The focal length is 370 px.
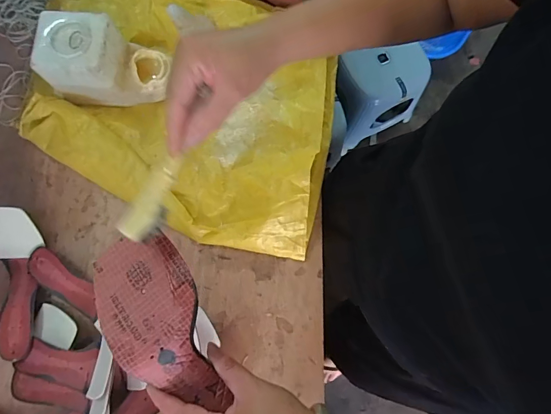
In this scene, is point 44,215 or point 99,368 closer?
point 99,368

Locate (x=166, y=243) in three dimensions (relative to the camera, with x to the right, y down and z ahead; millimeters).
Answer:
(-102, 34, 343)

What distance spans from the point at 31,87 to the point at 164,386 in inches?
25.16

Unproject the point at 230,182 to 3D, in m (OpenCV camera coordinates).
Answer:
(-0.080, -0.042, 0.648)

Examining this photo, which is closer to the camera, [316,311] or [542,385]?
[542,385]

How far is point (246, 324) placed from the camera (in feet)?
2.035

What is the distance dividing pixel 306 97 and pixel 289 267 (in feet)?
0.983

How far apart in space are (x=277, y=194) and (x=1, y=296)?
0.490 meters

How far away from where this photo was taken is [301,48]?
334 millimetres

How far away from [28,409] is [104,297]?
42.3 centimetres

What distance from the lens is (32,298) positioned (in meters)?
0.589

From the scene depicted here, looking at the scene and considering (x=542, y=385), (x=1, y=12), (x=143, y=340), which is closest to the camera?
(x=542, y=385)

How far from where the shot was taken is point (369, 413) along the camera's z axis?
1.272 m

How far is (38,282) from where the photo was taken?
1.970ft

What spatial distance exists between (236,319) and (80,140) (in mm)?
404

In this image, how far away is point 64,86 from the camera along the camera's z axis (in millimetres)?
618

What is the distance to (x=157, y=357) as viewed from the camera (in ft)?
1.010

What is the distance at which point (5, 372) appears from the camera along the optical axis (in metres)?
0.593

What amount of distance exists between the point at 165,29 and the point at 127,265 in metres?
0.523

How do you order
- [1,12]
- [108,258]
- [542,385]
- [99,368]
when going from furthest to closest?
[1,12] → [99,368] → [108,258] → [542,385]

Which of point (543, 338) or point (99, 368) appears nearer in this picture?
point (543, 338)

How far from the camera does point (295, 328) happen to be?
2.044 feet

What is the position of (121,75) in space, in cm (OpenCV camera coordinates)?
(-26.0, -22.1, 60.9)
